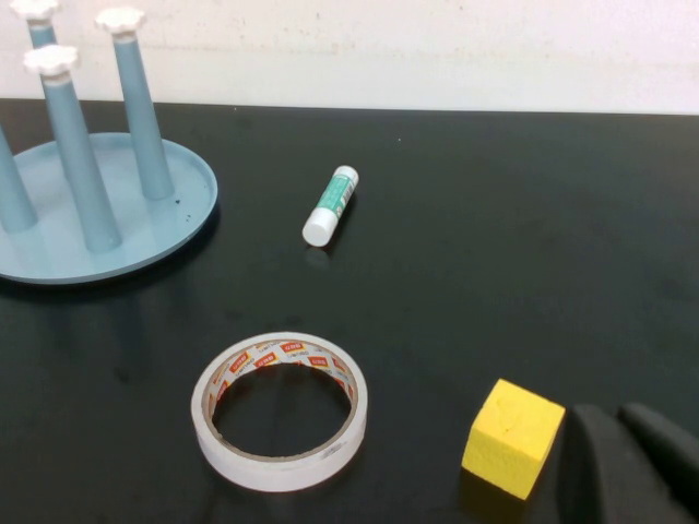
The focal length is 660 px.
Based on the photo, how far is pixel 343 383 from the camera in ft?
1.22

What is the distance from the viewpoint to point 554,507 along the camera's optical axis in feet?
1.06

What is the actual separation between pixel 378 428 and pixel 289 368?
0.210 ft

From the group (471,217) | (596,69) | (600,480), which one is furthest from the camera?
(596,69)

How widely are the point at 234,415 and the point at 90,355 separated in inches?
3.92

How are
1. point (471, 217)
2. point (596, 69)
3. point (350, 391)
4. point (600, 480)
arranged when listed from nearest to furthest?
point (600, 480) → point (350, 391) → point (471, 217) → point (596, 69)

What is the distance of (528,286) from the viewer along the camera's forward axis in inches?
17.48

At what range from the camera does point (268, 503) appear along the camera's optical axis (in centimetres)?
32.2

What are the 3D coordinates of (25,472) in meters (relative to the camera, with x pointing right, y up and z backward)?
(-0.158, -0.102, -0.334)

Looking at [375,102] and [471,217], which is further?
[375,102]

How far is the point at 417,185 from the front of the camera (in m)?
0.53

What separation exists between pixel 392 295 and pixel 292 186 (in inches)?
5.80

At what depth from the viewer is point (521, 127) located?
606 mm

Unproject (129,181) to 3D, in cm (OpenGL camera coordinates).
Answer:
(-17.0, 7.1, -53.2)

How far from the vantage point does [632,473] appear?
0.09 metres

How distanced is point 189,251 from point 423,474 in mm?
230

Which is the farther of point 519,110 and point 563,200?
point 519,110

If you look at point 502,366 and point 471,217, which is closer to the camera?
point 502,366

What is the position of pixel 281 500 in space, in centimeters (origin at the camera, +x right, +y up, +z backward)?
(-2.9, -11.3, -32.3)

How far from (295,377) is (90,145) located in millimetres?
204

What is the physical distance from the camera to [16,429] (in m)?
0.35

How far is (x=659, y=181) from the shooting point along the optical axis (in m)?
0.54

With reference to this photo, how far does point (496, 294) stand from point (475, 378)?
7.6 centimetres
